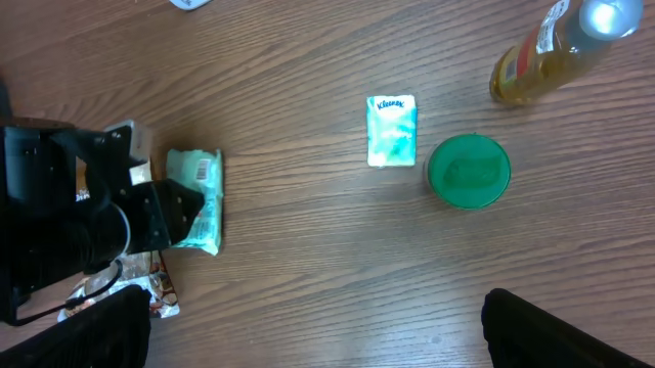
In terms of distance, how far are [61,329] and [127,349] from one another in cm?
2.2

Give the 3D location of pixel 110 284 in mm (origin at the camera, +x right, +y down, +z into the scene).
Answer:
(-264, 126, 404)

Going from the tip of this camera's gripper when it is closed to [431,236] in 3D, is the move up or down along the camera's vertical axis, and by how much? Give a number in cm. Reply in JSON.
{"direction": "down", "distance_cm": 2.6}

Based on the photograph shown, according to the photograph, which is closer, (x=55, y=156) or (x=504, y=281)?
(x=55, y=156)

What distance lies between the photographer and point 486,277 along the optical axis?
1.194 feet

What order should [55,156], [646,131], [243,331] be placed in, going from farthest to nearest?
[243,331], [646,131], [55,156]

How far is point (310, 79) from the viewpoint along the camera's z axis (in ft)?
1.290

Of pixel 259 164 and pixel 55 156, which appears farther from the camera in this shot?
pixel 259 164

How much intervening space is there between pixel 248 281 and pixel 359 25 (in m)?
0.342

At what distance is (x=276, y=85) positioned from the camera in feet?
1.322

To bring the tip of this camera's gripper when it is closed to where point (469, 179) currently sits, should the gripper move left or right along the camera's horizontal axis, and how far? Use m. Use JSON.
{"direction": "right", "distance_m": 0.124}

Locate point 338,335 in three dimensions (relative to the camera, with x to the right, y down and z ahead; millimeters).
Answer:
(17, 188, 407)

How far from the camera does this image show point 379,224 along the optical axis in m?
0.387

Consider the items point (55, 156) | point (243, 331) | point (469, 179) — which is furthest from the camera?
point (243, 331)

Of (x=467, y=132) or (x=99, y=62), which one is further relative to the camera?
(x=99, y=62)

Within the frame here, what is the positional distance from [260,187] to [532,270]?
1.057 ft

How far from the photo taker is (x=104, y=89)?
45.8 centimetres

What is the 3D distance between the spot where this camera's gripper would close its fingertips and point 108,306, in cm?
5.4

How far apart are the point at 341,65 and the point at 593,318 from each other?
38.3 centimetres

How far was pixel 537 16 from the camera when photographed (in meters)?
0.337

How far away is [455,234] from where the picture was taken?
369 millimetres

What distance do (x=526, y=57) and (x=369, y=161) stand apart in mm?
166

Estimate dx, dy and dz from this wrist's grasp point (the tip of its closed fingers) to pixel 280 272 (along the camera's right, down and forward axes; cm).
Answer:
(-5.5, 7.8, 32.3)

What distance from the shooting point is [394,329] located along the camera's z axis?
0.391 m

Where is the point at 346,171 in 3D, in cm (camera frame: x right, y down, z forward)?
(2.6, -1.3, 39.1)

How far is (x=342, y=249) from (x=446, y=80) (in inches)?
8.89

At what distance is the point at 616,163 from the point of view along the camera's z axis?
33.0 centimetres
